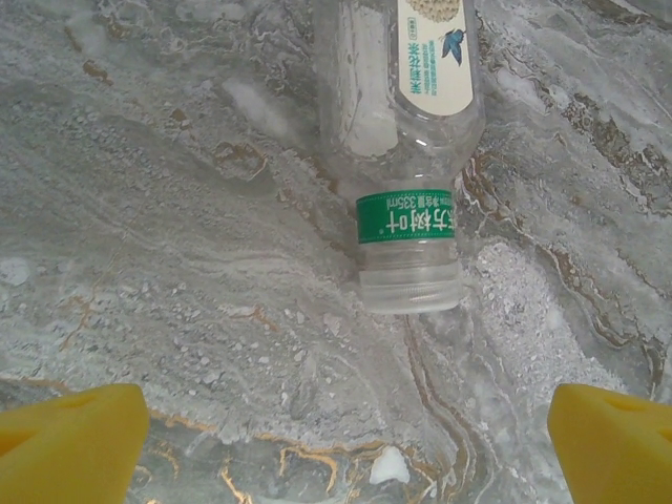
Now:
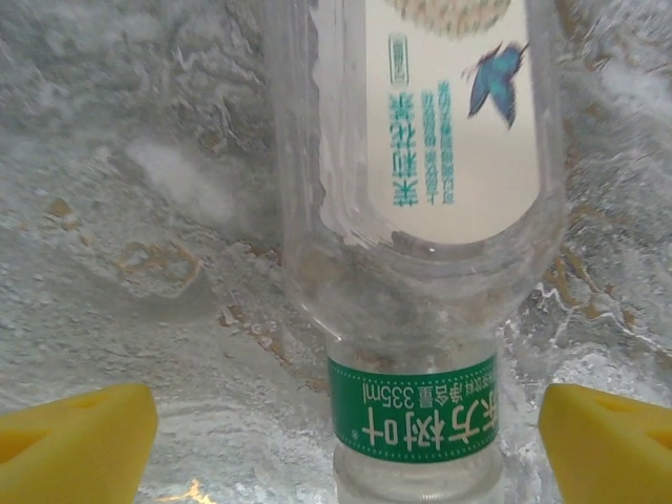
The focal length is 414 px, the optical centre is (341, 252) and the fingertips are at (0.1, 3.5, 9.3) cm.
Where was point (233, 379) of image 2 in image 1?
[284, 237]
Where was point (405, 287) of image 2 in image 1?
[413, 137]
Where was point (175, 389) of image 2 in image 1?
[248, 240]
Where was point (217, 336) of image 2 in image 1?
[275, 208]
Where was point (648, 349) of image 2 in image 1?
[531, 243]
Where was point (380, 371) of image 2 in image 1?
[396, 189]
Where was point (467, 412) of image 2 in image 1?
[441, 213]
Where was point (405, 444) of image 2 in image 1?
[411, 228]
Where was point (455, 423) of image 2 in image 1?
[435, 218]
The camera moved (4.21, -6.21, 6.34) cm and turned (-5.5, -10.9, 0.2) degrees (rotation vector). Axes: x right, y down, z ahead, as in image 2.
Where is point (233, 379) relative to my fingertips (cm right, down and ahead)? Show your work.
Same point in image 1: (284, 237)
Lens distortion: small
Corrected for the turn = (284, 237) rotated by (5.5, 10.9, -0.2) degrees = (363, 197)
Disparity in y = 197 - 379 = -182 px
Pixels from centre = 197 - 252 = -55 px
Depth = (focal length * move down - pixels from centre * move ahead) / disparity = (414 * (-6.21) - (-55) * 6.34) / (-182) = (-2570.94 - (-348.7)) / (-182) = -2222.24 / (-182) = 12.2 cm
Right of the camera = (x - centre x) * depth / focal length = (233 - 341) * 12.2 / 414 = -3.2 cm
Down from the camera = (y - centre y) * depth / focal length = (379 - 252) * 12.2 / 414 = 3.7 cm
Offset = (right, down, depth) - fingertips = (-3.2, 3.7, 12.2) - (0.1, 3.5, 9.3) = (-3.3, 0.2, 2.9) cm
If I closed now, would that point be between the fingertips? no
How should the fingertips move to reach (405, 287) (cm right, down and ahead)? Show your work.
Same point in image 1: (413, 137)
Lens distortion: small
Corrected for the turn = (413, 137) rotated by (5.5, 10.9, -0.2) degrees = (501, 85)
Disparity in y = 85 - 287 = -202 px
Pixels from centre = 85 - 252 = -167 px
Depth = (focal length * move down - pixels from centre * move ahead) / disparity = (414 * (-6.21) - (-167) * 6.34) / (-202) = (-2570.94 - (-1058.78)) / (-202) = -1512.16 / (-202) = 7.5 cm
Right of the camera = (x - centre x) * depth / focal length = (405 - 341) * 7.5 / 414 = 1.2 cm
Down from the camera = (y - centre y) * depth / focal length = (287 - 252) * 7.5 / 414 = 0.6 cm
Offset = (right, down, depth) - fingertips = (1.2, 0.6, 7.5) - (0.1, 3.5, 9.3) = (1.1, -2.9, -1.8) cm
If I closed now, would that point be between the fingertips? no
